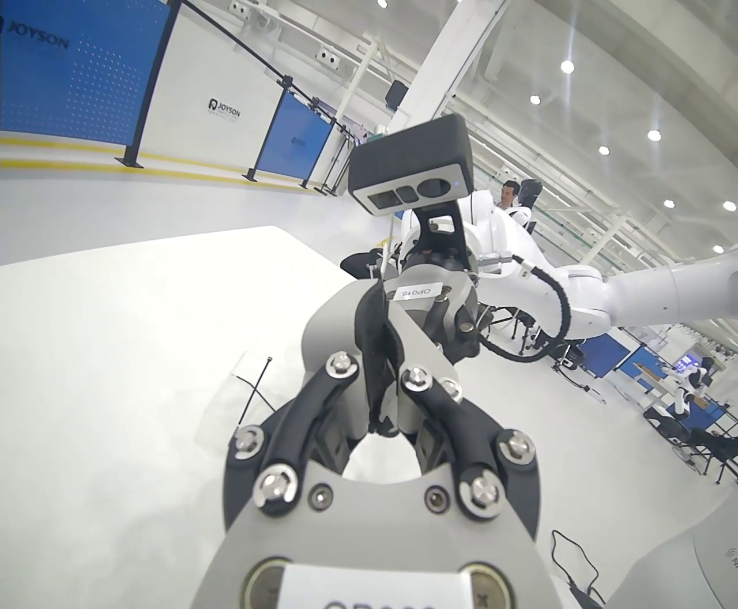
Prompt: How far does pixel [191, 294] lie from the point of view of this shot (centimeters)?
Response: The depth is 38.6 cm.

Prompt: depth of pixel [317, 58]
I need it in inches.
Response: Roughly 161.2 in from the viewpoint.

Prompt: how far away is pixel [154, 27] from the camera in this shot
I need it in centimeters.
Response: It's roughly 147.3 cm from the lens.

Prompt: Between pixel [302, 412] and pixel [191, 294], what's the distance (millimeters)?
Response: Estimated: 396 mm.

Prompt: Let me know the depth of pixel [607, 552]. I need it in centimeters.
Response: Close to 130.0 cm.

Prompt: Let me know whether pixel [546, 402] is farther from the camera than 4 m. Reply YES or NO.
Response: NO

